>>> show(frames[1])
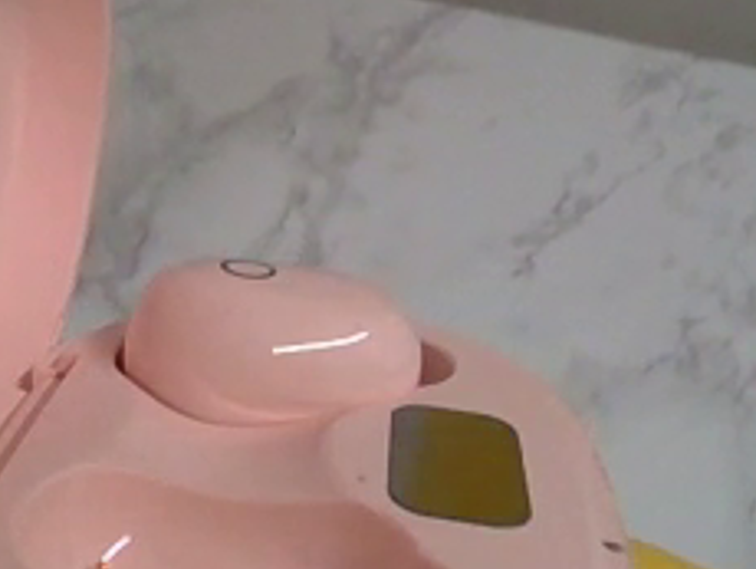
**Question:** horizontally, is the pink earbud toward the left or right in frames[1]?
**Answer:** left

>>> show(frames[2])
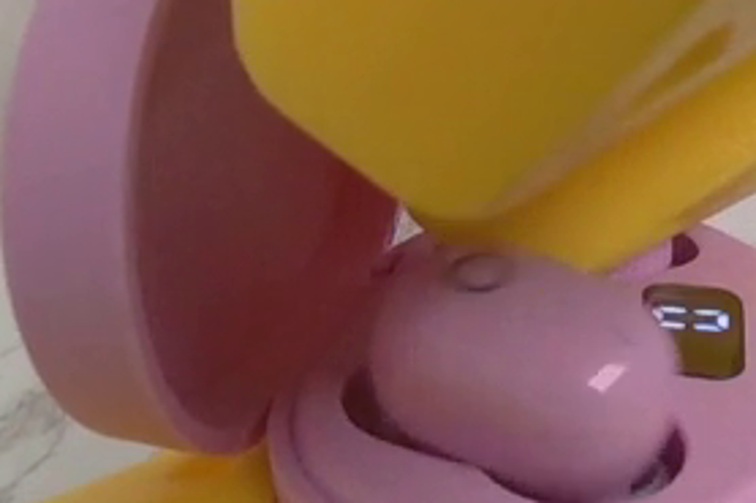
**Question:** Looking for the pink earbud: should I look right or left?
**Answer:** right

